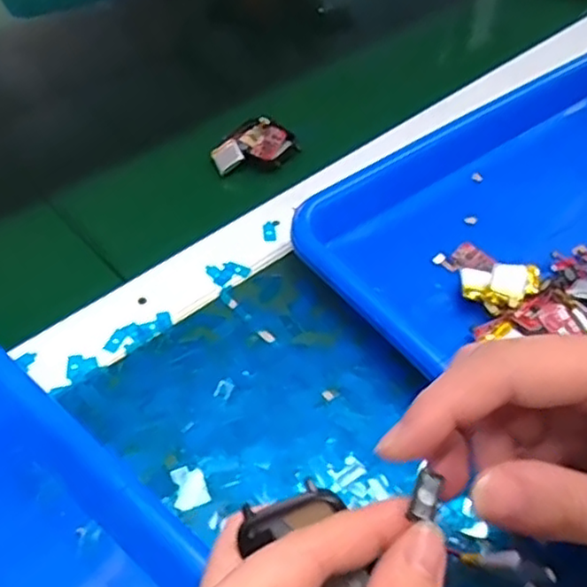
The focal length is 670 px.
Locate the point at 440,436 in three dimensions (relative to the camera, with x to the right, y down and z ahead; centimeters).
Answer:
(4.3, 4.2, 19.8)

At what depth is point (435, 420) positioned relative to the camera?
19.8 cm

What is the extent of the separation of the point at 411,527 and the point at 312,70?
1.362 metres

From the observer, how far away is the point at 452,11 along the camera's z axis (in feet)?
4.165

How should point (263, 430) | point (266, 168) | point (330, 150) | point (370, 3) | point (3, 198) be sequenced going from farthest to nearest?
1. point (3, 198)
2. point (330, 150)
3. point (370, 3)
4. point (266, 168)
5. point (263, 430)

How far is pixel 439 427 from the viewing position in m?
0.198

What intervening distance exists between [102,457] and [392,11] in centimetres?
124.7

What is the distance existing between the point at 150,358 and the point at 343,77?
1198 millimetres

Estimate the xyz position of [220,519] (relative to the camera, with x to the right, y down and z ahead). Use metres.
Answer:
(-0.033, 0.101, 0.298)

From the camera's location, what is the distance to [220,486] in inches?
12.09

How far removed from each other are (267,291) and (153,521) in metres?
0.154

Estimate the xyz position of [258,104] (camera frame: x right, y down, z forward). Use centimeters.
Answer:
(-8.0, -43.6, 155.5)

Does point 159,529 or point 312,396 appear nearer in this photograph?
point 159,529

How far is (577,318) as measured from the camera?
34.2 cm

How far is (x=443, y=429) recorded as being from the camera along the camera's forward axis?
0.650 ft

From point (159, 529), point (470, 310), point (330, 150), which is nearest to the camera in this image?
point (159, 529)

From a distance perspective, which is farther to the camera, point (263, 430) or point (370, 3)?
point (370, 3)

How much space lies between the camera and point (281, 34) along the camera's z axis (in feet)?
4.611

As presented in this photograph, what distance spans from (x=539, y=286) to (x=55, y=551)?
27.2 centimetres

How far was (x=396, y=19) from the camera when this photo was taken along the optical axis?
1334 millimetres

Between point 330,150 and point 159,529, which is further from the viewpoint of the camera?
point 330,150

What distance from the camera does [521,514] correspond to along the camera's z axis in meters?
0.195

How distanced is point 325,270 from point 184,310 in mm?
81
